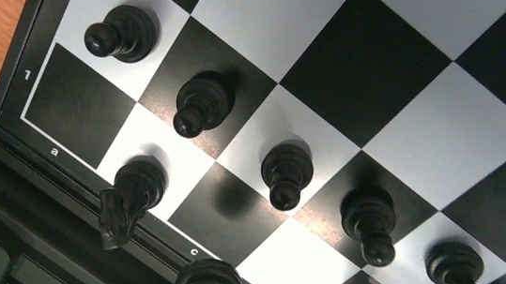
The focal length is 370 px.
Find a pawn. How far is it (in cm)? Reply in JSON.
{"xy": [125, 37], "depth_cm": 9.8}
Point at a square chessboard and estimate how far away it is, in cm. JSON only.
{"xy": [365, 57], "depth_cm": 9.8}
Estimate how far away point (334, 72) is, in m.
0.101
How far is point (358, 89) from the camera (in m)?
0.102
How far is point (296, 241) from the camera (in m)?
0.128
